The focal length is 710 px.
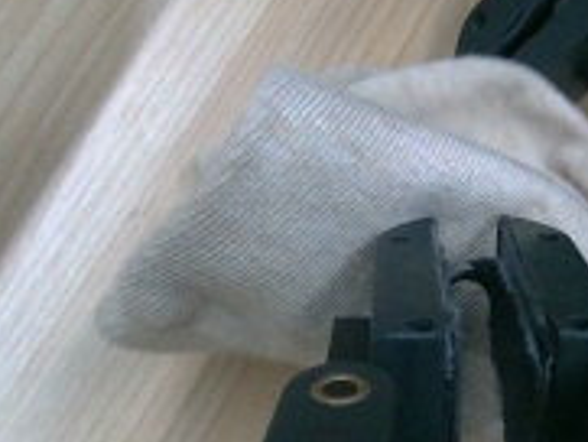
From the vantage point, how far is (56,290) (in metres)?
0.136

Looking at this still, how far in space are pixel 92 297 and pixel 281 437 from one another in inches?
3.05

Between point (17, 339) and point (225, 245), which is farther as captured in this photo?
point (17, 339)

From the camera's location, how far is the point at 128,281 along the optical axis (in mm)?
103

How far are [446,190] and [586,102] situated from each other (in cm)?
8.4

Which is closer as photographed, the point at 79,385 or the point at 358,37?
the point at 79,385

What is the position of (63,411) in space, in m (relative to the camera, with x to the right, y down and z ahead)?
(-0.039, 0.033, 0.128)

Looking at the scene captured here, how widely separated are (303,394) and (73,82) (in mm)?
100

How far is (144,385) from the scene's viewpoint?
0.427 ft

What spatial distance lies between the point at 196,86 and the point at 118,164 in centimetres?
2.3

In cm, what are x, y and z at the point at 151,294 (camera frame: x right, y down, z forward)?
(-1.9, 1.0, 10.2)

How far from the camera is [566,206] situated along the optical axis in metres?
0.094

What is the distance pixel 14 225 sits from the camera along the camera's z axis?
0.458 feet

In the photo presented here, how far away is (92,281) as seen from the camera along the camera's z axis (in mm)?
137

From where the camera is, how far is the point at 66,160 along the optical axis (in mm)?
145

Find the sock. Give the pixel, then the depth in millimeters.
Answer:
(345,177), 91 millimeters

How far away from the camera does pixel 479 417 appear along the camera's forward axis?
0.327ft
